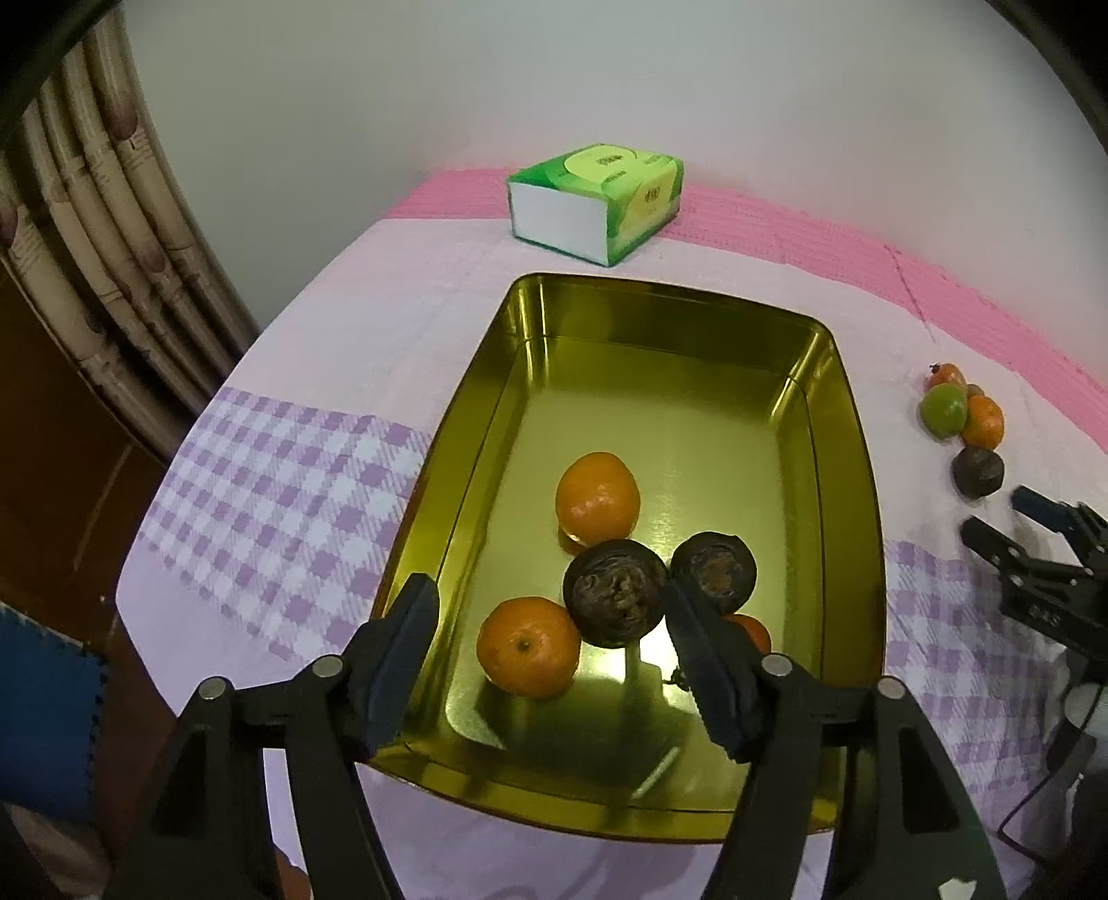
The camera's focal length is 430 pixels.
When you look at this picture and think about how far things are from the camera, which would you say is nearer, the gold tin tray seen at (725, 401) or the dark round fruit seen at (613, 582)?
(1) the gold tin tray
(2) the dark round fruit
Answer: (2)
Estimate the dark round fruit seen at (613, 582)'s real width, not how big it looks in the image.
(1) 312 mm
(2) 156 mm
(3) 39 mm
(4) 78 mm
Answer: (3)
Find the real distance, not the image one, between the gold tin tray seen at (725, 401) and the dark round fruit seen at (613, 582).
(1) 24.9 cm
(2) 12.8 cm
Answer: (2)
